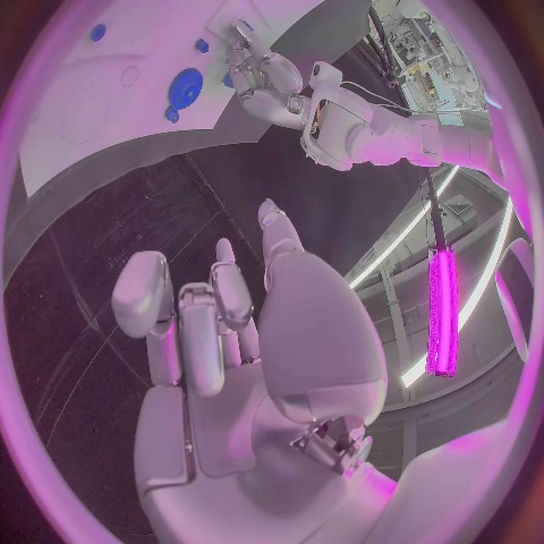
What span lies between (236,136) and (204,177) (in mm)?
483

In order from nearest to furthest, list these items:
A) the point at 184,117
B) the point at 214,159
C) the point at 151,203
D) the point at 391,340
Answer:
the point at 184,117, the point at 151,203, the point at 214,159, the point at 391,340

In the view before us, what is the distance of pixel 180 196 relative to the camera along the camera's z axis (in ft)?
2.368

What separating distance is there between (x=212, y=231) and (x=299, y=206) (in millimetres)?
571

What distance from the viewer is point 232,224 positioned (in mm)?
910

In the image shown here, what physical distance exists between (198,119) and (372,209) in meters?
1.266

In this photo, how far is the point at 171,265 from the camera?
630 millimetres

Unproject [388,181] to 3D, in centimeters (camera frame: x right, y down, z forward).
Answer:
(100.3, -59.3, 94.4)

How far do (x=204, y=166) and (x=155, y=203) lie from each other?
36.1cm

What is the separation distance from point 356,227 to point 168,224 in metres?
1.262

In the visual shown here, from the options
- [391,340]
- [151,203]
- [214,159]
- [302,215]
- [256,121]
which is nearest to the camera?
[256,121]

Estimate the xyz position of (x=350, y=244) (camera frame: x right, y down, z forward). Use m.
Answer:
(0.672, -0.174, 1.108)

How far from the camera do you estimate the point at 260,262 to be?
98.6 cm

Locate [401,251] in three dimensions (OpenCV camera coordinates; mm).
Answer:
(2916, -353, 2528)

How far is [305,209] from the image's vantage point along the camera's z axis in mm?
980

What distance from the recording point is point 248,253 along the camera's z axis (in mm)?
937

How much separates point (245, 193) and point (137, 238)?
63.9 cm

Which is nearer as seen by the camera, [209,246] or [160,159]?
[160,159]

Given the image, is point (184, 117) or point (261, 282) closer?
point (184, 117)

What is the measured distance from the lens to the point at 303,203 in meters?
0.965

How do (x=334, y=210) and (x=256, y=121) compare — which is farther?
(x=334, y=210)

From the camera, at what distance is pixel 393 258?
2.632 meters

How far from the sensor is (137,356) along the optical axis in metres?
0.458
